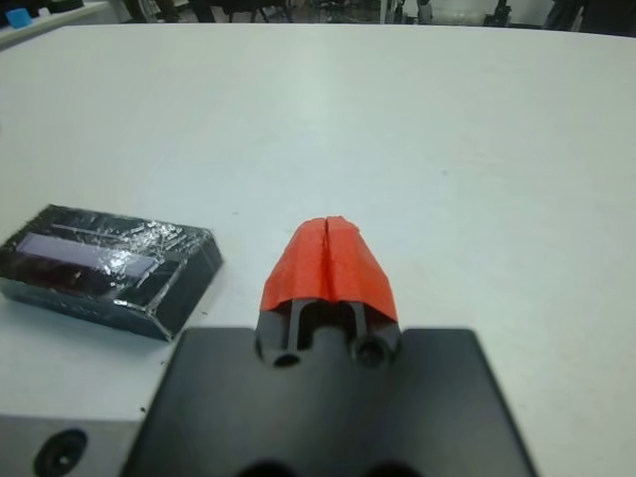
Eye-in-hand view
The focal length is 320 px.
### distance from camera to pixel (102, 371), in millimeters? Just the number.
143

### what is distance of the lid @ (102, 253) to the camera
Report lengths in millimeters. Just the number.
166

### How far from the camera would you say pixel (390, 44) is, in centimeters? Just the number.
45.5

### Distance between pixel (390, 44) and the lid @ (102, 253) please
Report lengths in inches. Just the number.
17.9

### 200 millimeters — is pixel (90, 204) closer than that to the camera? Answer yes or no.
no

